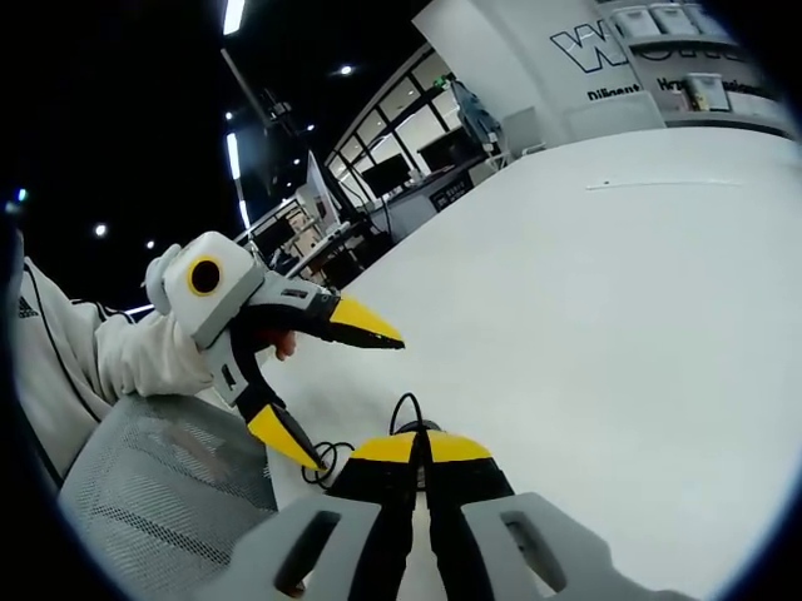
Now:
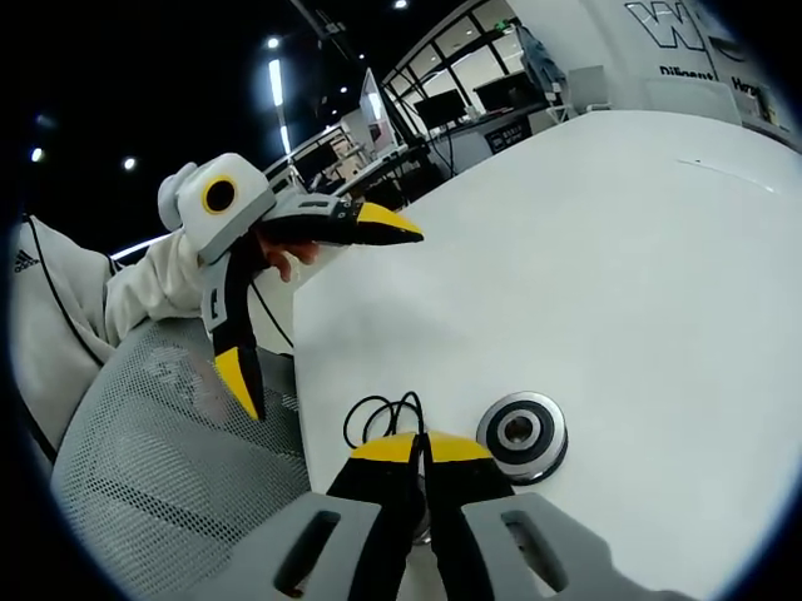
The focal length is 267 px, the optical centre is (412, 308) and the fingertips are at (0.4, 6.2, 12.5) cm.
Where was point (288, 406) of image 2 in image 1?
[264, 471]
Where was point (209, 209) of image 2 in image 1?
[196, 291]
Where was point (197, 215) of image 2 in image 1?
[185, 298]
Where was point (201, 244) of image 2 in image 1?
[193, 328]
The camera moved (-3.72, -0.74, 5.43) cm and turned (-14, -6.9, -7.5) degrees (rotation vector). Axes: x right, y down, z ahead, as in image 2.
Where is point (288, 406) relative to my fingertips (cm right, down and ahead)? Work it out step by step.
Match in image 1: (264, 471)
Lens distortion: too large to triangulate
Depth ≈ 25.0 cm
Right of the camera ≈ -13.3 cm
Down from the camera ≈ 10.6 cm
From the fingertips = (right, down, depth) - fingertips = (-13.3, 10.6, 25.0) - (0.4, 6.2, 12.5) = (-13.7, 4.4, 12.5) cm
Would the fingertips close on that exact spot? no
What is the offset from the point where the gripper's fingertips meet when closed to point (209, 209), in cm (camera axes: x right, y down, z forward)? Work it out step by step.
Match in image 1: (196, 291)
Lens distortion: too large to triangulate
Depth ≈ 13.7 cm
Right of the camera ≈ -14.2 cm
Down from the camera ≈ -6.9 cm
From the fingertips = (right, down, depth) - fingertips = (-14.2, -6.9, 13.7) - (0.4, 6.2, 12.5) = (-14.6, -13.1, 1.2) cm
Would the fingertips close on that exact spot? no
